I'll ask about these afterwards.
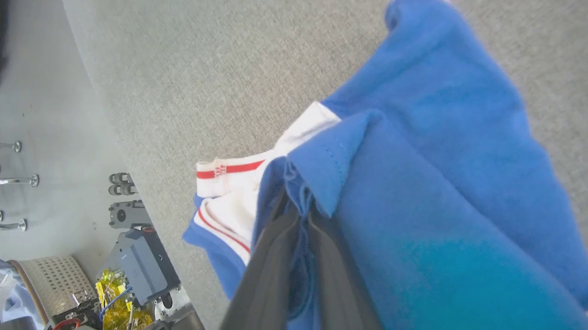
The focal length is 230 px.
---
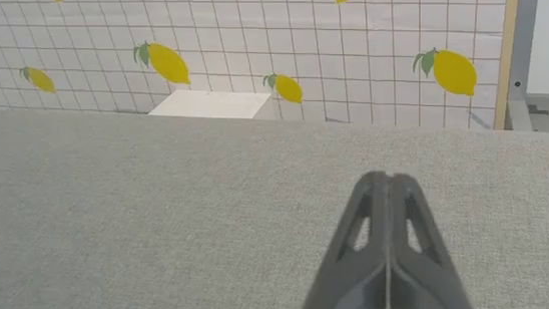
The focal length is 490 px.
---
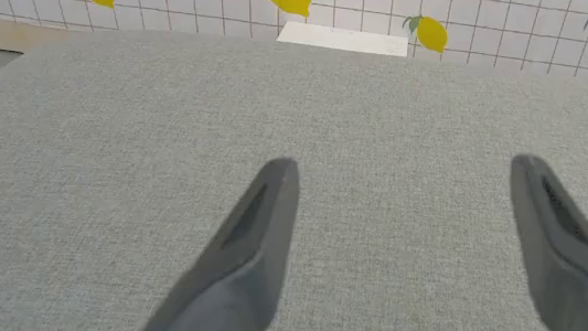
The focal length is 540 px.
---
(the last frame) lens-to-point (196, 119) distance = 36 cm
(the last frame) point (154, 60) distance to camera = 43 cm
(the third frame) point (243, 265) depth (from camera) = 9 cm
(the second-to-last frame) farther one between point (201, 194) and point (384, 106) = Point (384, 106)
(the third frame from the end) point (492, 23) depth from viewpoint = 10 cm
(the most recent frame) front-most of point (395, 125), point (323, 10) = Point (395, 125)
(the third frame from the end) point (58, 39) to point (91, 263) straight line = 104 cm
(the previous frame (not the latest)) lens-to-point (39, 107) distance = 131 cm
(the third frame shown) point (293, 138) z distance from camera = 34 cm
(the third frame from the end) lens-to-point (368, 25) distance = 11 cm
